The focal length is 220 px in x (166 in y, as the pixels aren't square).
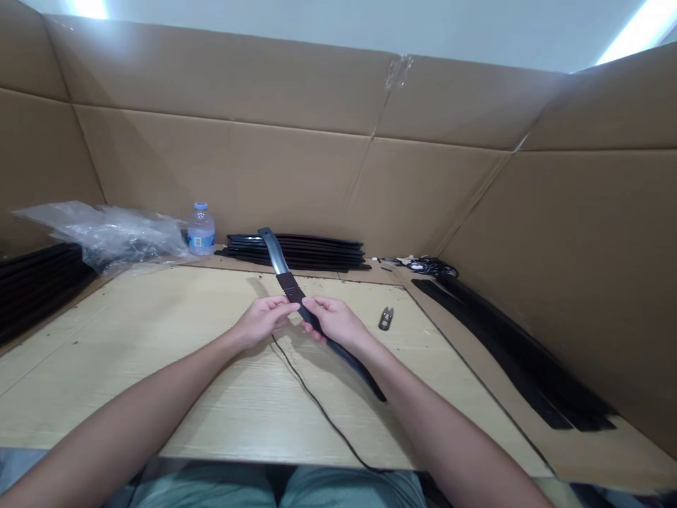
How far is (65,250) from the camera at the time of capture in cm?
34.5

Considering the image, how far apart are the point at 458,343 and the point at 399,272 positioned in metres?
0.29

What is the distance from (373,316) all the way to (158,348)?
1.372 ft

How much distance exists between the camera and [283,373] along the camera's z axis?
32.5 cm

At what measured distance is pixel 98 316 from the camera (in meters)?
0.32

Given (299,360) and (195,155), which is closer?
(299,360)

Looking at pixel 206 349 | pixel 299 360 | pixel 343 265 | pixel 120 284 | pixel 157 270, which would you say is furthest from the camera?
pixel 343 265

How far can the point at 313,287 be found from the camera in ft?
1.88

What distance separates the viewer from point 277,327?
346mm

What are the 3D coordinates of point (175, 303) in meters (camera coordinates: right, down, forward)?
(-0.335, 0.138, 0.401)

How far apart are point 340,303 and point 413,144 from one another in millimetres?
545

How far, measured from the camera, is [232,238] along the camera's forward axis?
59.9cm

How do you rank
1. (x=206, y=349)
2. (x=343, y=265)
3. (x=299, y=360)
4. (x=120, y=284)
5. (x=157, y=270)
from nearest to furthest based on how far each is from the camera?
(x=206, y=349)
(x=299, y=360)
(x=120, y=284)
(x=157, y=270)
(x=343, y=265)

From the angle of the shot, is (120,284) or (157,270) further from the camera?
(157,270)

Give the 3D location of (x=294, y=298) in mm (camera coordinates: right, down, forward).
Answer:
(-72, 97, 361)

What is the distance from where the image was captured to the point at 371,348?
0.30 metres

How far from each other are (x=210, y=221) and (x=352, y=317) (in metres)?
0.49

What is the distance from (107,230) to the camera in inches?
13.86

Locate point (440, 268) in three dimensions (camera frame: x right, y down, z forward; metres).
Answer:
(0.304, 0.059, 0.796)

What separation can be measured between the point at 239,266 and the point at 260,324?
0.31 m

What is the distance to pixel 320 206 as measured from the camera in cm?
66.4

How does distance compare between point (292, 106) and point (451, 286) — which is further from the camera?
point (451, 286)

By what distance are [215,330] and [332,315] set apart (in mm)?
234
